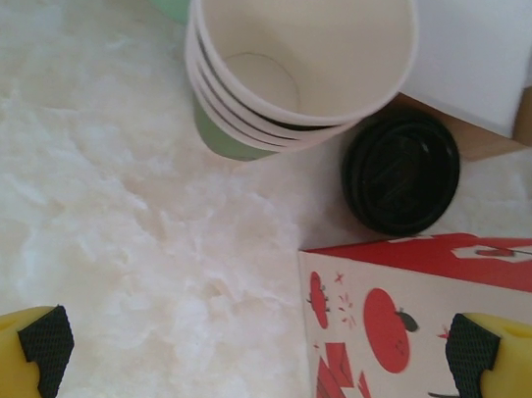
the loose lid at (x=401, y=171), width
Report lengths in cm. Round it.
It's about 9 cm across.
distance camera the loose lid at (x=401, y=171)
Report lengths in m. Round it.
Roughly 0.30 m.
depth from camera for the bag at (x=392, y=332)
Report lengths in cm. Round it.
Estimated at 18 cm.
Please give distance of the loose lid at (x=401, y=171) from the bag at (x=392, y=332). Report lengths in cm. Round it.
15 cm
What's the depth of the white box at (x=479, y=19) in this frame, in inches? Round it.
Roughly 12 in.
